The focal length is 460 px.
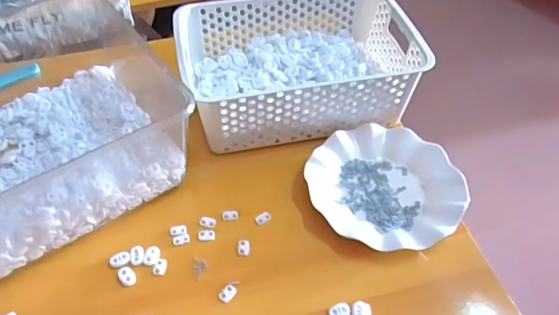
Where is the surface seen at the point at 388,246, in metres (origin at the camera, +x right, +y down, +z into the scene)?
(0.120, 0.098, 0.510)

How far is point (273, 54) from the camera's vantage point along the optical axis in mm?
670

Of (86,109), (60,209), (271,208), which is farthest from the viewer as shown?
(86,109)

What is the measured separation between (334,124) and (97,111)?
1.058ft

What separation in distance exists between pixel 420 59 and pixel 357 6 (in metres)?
0.17

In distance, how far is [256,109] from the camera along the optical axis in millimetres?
554

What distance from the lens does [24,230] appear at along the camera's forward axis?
46.6cm

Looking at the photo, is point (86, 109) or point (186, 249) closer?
point (186, 249)

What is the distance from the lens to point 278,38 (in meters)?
0.69

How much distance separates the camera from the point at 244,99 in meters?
0.54

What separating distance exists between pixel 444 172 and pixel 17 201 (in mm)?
504

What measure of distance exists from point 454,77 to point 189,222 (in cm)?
188.7

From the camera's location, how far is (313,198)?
546 millimetres

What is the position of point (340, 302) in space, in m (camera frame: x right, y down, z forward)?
(0.064, 0.151, 0.478)

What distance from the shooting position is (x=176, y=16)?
61.5 cm

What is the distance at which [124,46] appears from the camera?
0.67 metres

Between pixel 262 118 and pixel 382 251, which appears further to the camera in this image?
pixel 262 118

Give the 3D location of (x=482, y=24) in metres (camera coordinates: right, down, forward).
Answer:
(0.851, -0.558, 1.968)

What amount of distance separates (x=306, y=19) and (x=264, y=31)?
0.215 feet

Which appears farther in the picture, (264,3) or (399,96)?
(264,3)

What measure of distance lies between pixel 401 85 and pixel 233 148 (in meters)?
0.23

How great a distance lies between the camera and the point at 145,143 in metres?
0.56

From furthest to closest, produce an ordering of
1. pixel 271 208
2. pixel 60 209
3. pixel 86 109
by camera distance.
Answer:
1. pixel 86 109
2. pixel 271 208
3. pixel 60 209
